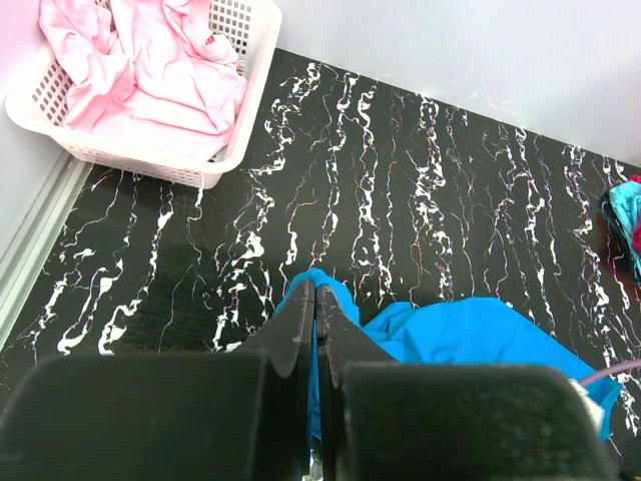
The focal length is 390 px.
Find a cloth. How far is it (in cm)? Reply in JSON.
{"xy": [156, 89], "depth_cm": 58.1}
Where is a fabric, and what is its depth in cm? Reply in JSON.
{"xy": [624, 202], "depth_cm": 77.4}
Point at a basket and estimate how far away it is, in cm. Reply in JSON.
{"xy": [250, 22], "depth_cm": 62.7}
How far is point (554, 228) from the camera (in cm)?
71.6
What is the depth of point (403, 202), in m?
0.64
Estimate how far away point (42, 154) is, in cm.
49.9
